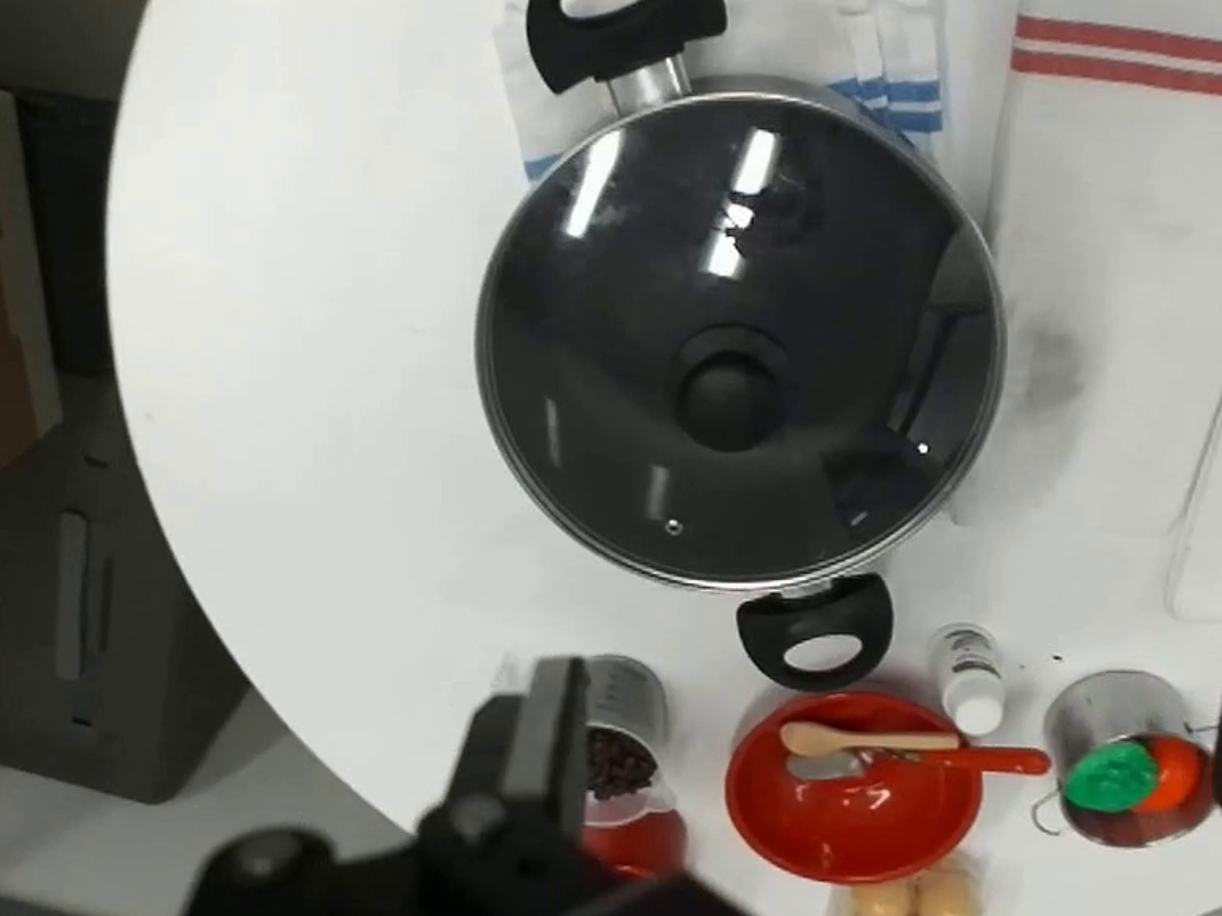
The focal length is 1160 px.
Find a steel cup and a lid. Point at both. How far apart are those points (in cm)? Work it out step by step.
Steel cup: at (1098, 710), depth ≈ 73.7 cm
Lid: at (617, 410), depth ≈ 55.7 cm
Offset across the image ≈ 33.9 cm
Depth offset = 73.7 - 55.7 = 18.0 cm
Straight-line distance = √(offset across the image² + depth offset²) = √(33.9² + 18.0²) = 38.4 cm
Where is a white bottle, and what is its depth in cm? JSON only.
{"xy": [968, 662], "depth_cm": 71.7}
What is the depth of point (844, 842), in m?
0.81
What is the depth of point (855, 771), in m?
0.77
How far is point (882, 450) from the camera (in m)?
0.56
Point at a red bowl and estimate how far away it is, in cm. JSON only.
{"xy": [853, 820], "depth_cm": 80.5}
